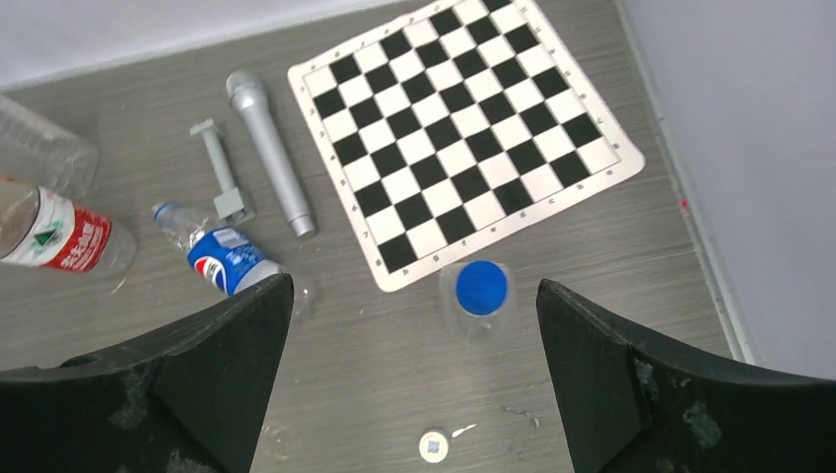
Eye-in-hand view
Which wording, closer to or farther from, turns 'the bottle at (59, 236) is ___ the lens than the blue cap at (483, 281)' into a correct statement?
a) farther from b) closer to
a) farther from
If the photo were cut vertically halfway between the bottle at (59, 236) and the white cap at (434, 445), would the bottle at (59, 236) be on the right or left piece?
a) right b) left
b) left
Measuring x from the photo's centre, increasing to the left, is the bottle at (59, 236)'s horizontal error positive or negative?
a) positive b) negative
a) positive
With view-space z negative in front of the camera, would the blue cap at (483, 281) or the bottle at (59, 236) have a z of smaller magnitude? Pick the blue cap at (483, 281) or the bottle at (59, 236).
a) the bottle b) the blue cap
b) the blue cap
